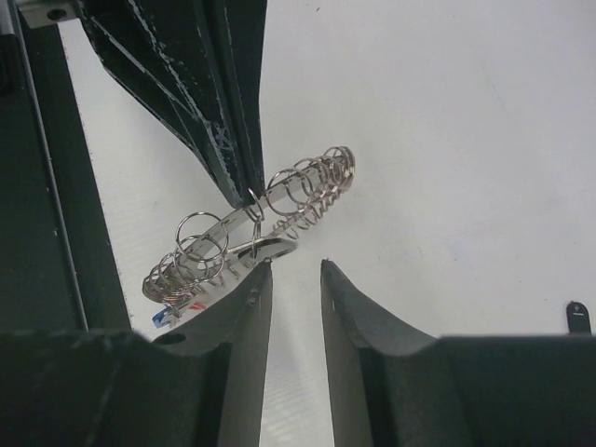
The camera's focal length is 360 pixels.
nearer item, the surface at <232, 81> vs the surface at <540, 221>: The surface at <232, 81>
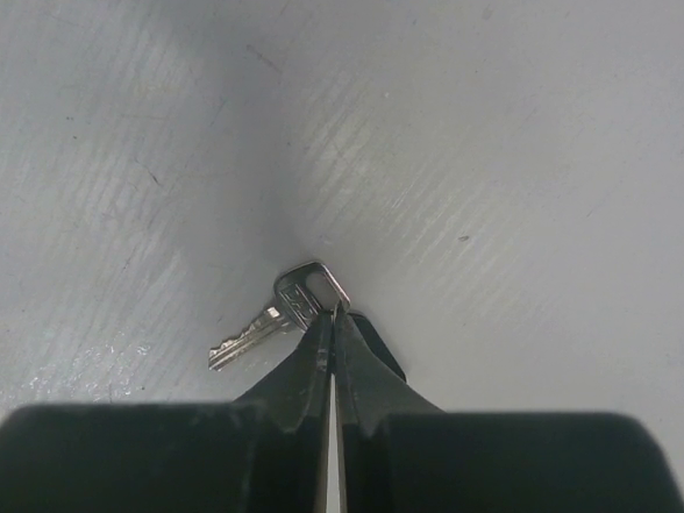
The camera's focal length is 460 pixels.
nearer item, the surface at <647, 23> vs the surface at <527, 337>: The surface at <647, 23>
